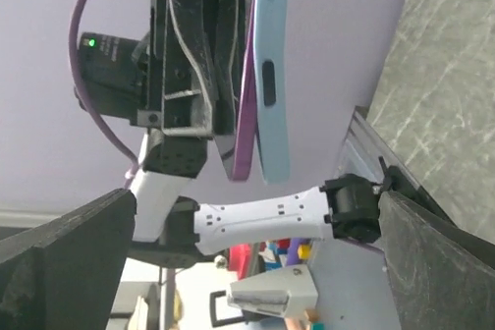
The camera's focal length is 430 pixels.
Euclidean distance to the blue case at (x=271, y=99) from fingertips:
4.3 cm
